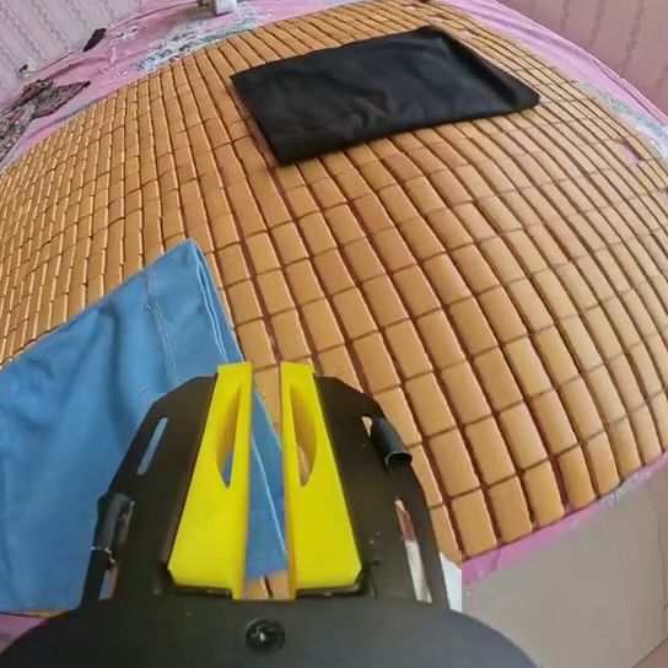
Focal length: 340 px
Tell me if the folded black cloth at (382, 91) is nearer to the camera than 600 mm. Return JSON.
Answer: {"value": true}
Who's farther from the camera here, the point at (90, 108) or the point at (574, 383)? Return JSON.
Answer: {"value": "point at (90, 108)"}
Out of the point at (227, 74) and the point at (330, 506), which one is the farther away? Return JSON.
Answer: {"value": "point at (227, 74)"}
